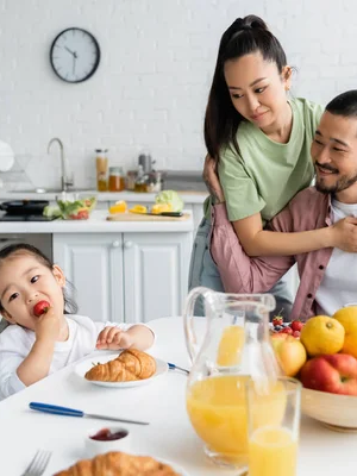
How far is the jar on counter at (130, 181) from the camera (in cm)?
522.3
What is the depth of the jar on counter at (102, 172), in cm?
527.3
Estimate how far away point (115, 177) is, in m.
5.18
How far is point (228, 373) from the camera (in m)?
0.98
